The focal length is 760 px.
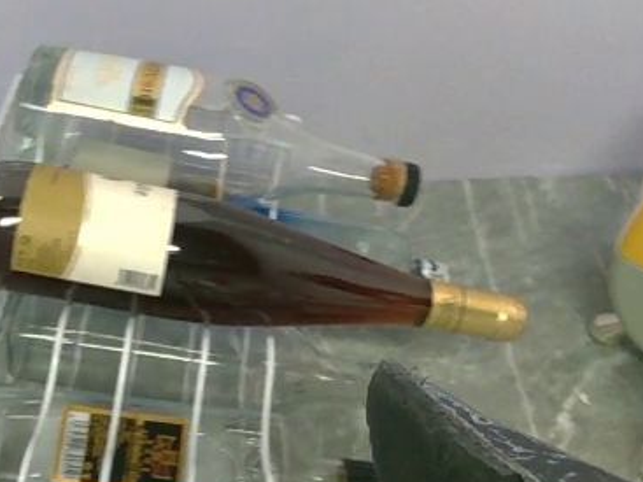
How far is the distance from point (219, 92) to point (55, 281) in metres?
0.153

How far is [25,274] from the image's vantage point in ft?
1.274

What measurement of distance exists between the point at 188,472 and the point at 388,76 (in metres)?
0.393

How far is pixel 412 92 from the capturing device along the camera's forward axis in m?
0.688

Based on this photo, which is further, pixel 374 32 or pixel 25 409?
pixel 374 32

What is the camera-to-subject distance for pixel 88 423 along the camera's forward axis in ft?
1.354

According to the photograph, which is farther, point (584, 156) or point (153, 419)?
point (584, 156)

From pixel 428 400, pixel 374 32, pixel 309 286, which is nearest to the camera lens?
pixel 428 400

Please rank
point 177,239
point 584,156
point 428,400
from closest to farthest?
point 428,400 → point 177,239 → point 584,156

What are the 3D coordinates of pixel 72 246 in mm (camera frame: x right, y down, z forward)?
(-131, 2, 385)

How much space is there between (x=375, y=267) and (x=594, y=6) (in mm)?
363

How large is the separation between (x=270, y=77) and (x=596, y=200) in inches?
14.58

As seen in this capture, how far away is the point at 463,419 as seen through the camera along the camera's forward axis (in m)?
0.112

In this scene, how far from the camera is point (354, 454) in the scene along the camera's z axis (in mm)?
533

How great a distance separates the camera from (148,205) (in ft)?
1.325

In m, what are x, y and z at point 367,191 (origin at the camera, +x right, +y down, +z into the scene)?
(0.027, -0.031, 0.506)

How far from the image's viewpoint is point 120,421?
41.5 cm

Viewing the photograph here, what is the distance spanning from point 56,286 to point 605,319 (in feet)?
1.508

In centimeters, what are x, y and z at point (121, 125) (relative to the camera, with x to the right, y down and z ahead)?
(-11.8, -6.8, 43.8)

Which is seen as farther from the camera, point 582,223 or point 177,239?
point 582,223

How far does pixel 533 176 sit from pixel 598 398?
0.265 meters

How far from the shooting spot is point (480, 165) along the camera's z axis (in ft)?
2.562

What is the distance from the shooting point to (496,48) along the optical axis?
0.683m
